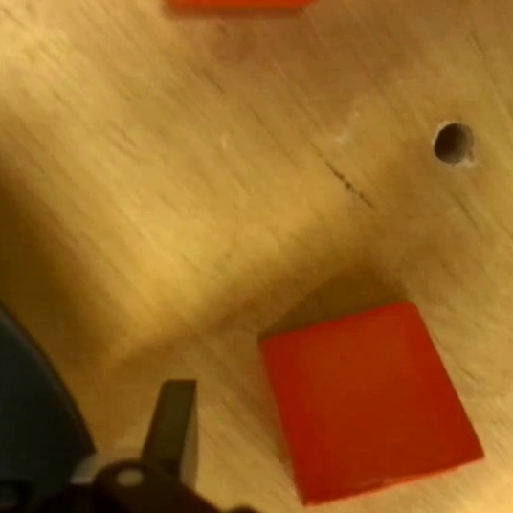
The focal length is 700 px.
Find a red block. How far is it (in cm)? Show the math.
Location: (375, 427)
Endpoints: (282, 424), (449, 378)
Span in pixels = √((449 − 282)² + (424 − 378)²) = 173 px
Physical span ≈ 3.9 cm
Distance from the camera = focal length × physical span / span in pixels = 700 × 3.9 / 173 = 15.8 cm
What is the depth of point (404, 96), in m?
0.157
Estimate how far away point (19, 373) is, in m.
0.148
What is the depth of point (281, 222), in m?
0.164
